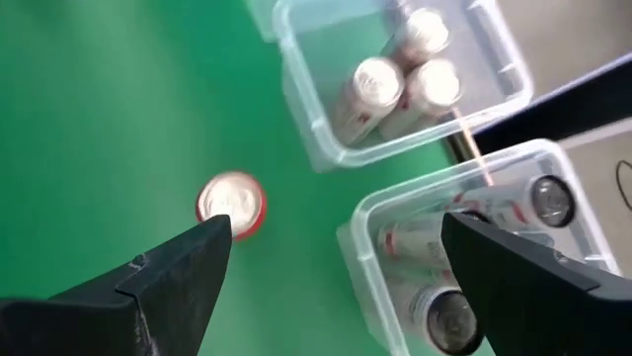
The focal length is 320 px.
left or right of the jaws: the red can Left.
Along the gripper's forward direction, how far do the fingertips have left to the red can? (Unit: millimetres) 170 mm.
